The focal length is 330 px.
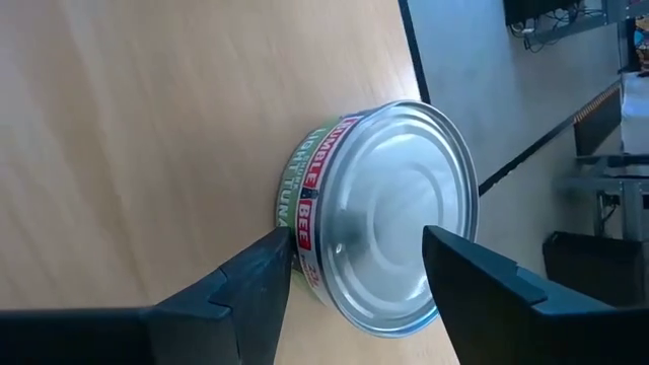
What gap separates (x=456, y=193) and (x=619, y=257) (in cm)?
295.6

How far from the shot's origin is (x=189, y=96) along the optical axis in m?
0.106

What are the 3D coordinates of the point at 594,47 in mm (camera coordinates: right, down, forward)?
(2634, -1375, 3276)

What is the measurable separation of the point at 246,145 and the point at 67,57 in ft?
0.180

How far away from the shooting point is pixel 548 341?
2.13 inches

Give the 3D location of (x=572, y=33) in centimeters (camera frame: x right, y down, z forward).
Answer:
(164.9, -103.1, 224.1)

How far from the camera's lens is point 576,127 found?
3.041m

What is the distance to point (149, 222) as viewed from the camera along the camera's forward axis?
0.330ft

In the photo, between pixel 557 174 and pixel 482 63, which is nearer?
pixel 482 63

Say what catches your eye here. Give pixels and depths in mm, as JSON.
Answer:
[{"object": "silver tin", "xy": [380, 219], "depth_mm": 120}]

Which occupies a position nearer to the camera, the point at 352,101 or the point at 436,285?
the point at 436,285

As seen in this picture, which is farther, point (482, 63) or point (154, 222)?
point (482, 63)

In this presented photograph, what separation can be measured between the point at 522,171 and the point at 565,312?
2.718 metres

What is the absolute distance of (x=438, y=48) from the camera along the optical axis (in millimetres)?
1814

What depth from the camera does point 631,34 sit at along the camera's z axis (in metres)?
3.788

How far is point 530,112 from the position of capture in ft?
8.140

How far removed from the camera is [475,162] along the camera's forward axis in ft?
6.689

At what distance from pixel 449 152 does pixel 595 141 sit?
415.0cm
